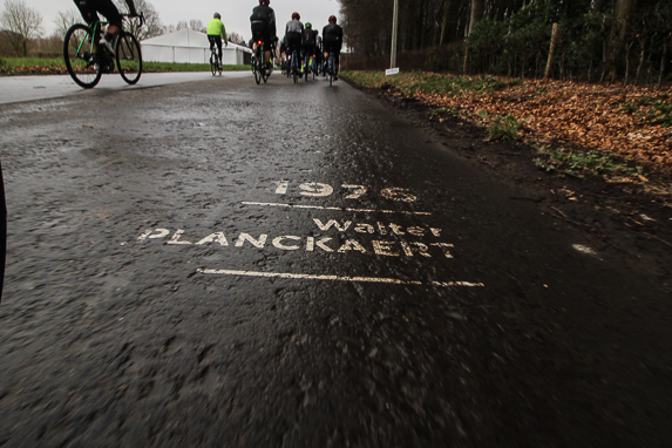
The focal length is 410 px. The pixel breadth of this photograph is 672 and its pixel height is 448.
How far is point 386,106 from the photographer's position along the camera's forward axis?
8.01 m

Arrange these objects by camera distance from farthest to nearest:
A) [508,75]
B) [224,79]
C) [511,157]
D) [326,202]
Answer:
[224,79]
[508,75]
[511,157]
[326,202]

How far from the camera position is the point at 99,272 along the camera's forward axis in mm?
1359

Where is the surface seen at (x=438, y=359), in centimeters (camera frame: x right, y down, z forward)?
(27, 36, 112)

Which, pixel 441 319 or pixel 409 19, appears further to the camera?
pixel 409 19

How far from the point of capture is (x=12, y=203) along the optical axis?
6.21 ft

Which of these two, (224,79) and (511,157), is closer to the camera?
(511,157)

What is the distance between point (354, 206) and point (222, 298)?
112cm

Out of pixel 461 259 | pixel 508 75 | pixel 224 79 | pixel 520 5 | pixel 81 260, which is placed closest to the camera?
pixel 81 260

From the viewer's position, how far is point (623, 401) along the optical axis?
1032mm

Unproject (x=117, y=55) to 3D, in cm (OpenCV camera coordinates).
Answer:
(-420, -325, 756)

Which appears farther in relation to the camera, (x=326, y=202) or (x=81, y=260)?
(x=326, y=202)

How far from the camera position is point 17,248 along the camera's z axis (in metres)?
1.46

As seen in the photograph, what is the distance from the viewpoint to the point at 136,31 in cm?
5946

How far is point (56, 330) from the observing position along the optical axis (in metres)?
1.07

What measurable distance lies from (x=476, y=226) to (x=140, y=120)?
387cm

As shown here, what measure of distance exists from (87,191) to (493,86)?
9.89m

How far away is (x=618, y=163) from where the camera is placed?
3.45m

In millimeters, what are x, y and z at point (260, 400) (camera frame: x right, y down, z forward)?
(-167, 389, 925)

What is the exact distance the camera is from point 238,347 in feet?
3.54

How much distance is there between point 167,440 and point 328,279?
76cm

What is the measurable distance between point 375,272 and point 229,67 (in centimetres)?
4456

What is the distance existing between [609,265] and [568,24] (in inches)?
427
